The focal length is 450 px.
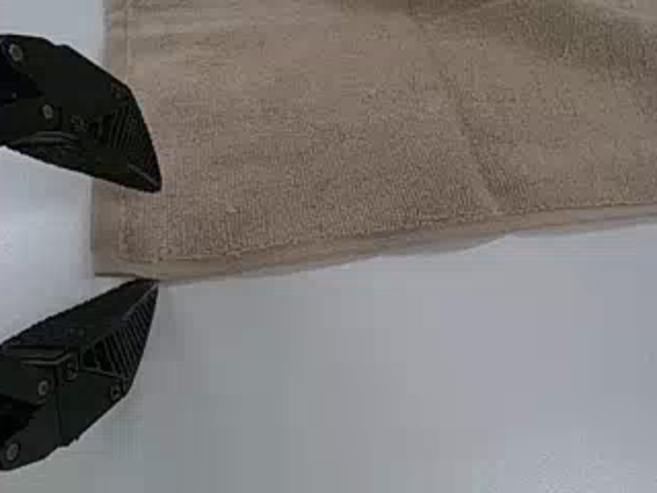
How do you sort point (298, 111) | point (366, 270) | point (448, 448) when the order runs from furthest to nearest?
point (298, 111) → point (366, 270) → point (448, 448)

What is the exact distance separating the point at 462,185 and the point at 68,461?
208mm

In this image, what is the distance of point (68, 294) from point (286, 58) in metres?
0.176

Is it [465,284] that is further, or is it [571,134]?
[571,134]

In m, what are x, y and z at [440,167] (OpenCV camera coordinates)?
(0.058, -0.041, 0.233)

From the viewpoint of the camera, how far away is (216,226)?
0.661 feet

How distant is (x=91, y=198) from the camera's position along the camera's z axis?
20.5 cm

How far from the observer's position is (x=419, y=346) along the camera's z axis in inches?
7.60

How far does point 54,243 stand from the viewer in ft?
0.629

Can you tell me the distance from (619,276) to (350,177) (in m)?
0.143

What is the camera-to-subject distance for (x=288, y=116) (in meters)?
0.239

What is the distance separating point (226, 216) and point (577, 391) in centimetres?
17.2

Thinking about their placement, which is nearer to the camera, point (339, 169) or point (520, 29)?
point (339, 169)

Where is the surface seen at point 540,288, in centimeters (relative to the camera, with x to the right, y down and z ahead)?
(10.1, 2.0, 21.4)

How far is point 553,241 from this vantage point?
0.750ft

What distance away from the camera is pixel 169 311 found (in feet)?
0.609

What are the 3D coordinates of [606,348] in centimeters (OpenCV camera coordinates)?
(12.7, 4.6, 20.4)

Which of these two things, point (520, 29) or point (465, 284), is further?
point (520, 29)

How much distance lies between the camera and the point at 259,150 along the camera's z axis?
0.741 feet

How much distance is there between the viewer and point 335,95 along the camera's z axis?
0.251 metres

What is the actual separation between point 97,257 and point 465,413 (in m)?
0.169

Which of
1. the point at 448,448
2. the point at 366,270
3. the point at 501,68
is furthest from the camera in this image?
the point at 501,68

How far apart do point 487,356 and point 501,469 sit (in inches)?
1.74
